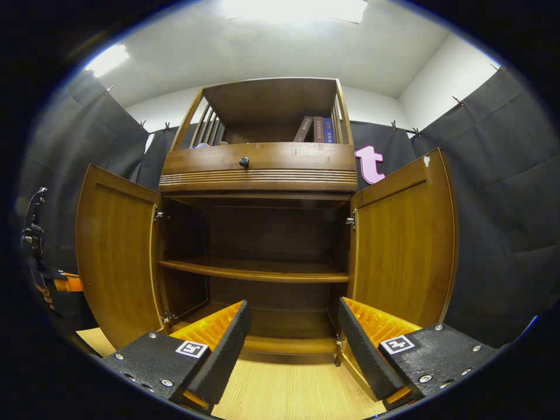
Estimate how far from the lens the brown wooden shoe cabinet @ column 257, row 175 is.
around 0.478 meters
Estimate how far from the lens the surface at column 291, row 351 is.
around 0.424 meters
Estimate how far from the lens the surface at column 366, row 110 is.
around 1.846 meters
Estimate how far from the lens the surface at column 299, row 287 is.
around 0.779 meters
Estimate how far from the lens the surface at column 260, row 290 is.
around 0.787 meters
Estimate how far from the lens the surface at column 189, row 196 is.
around 0.499 meters
